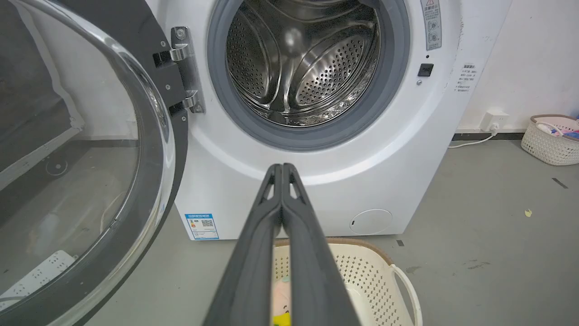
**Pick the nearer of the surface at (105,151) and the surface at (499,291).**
That would be the surface at (105,151).

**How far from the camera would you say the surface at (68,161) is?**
The surface at (68,161) sits about 23.8 cm away.

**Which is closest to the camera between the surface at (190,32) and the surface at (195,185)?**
The surface at (190,32) is nearer the lens.

